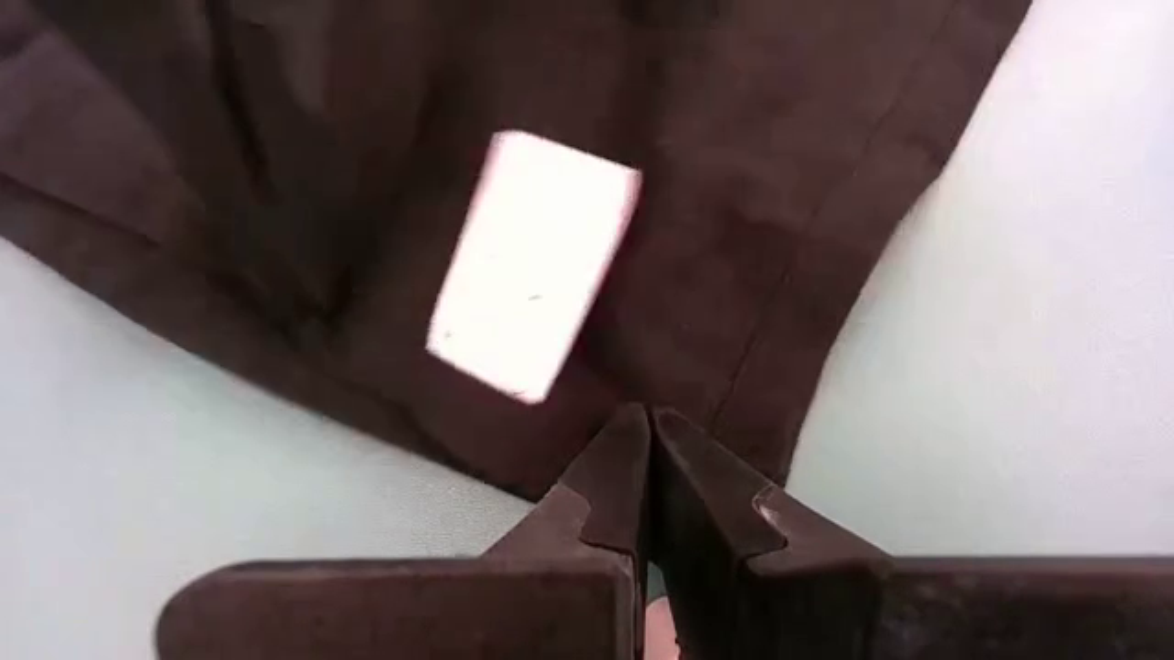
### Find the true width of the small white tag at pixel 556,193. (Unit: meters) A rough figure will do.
approx. 0.03 meters

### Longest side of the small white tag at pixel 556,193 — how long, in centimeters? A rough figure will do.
approx. 6 centimeters

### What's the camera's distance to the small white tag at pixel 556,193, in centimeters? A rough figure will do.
approx. 14 centimeters

